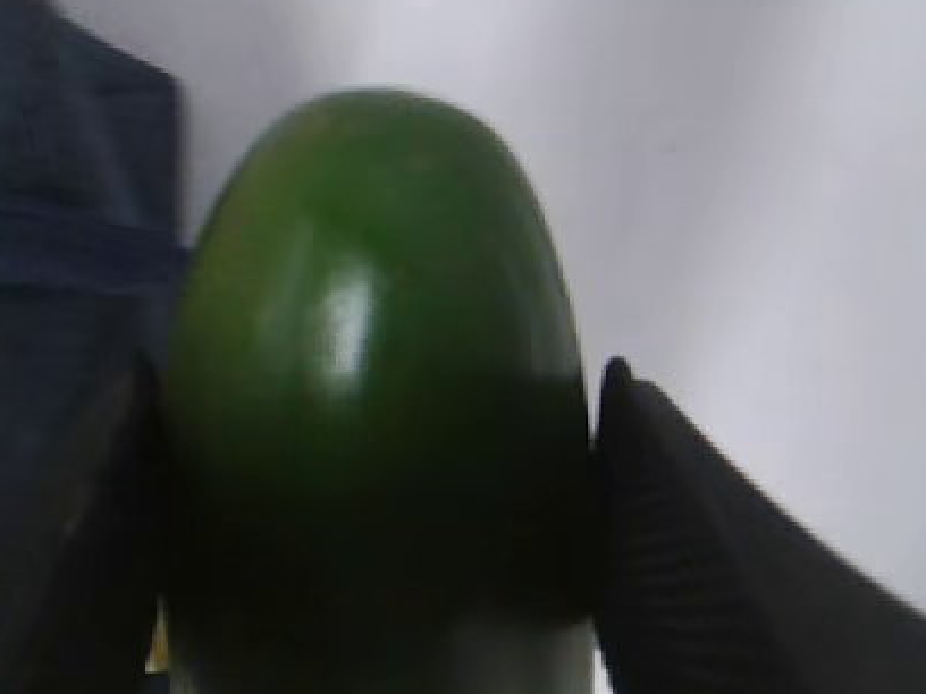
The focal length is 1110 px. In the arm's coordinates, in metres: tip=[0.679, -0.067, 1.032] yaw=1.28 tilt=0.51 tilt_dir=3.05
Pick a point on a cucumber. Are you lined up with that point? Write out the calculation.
Cucumber: at (382, 468)
Spot straight below the gripper: (380, 453)
Gap right in the image ~ 0.002 m
Gap up in the image ~ 0.001 m
Image right, in the arm's axes = (cos(yaw), sin(yaw)) = (cos(1.28), sin(1.28)) = (0.287, 0.958)
Image up, in the arm's axes = (-sin(yaw), cos(yaw)) = (-0.958, 0.287)
Move = gap right * image right + gap up * image up = 0.002 * (0.287, 0.958) + 0.001 * (-0.958, 0.287) = (0.000, 0.002) m
New position = tip + move = (0.679, -0.067) + (0.000, 0.002) = (0.679, -0.065) m
Length of the move = sqrt(0.000**2 + 0.002**2) = 0.002 m
Lined up (within 0.02 m)? 0.002 < 0.02, so yes
